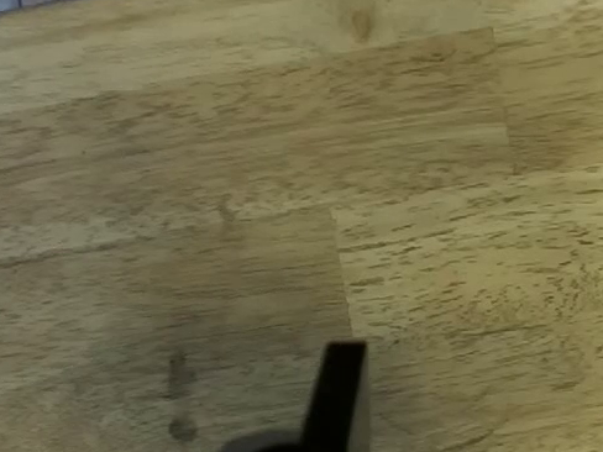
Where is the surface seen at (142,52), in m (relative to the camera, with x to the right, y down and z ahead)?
(-0.068, -0.076, 0.418)

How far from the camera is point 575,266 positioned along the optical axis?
1.245 ft

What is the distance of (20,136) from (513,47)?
0.739ft

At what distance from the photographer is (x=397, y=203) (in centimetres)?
39.7

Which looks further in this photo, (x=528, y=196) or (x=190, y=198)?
(x=190, y=198)

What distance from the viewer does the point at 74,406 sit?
44.6cm

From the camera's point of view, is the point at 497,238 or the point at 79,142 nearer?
the point at 497,238

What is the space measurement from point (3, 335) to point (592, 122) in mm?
289

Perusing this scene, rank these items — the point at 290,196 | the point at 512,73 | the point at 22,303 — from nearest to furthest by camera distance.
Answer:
the point at 512,73 < the point at 290,196 < the point at 22,303

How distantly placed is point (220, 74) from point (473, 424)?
19.2cm

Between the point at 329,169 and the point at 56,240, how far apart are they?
13.2cm

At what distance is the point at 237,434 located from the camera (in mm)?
428

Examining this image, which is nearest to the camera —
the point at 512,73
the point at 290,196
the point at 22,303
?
the point at 512,73

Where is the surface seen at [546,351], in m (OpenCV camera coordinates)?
(0.108, 0.055, 0.387)

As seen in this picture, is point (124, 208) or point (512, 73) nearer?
point (512, 73)

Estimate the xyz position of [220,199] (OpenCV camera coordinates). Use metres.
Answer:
(-0.035, -0.012, 0.417)

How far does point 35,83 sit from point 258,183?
0.363 feet

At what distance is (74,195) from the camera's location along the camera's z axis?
0.434 m

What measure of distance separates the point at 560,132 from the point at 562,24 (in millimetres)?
45

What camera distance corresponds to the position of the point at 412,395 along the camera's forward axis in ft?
1.327

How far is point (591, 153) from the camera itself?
1.224 feet

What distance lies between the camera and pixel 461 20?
0.381m

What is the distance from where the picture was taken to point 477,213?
388 mm
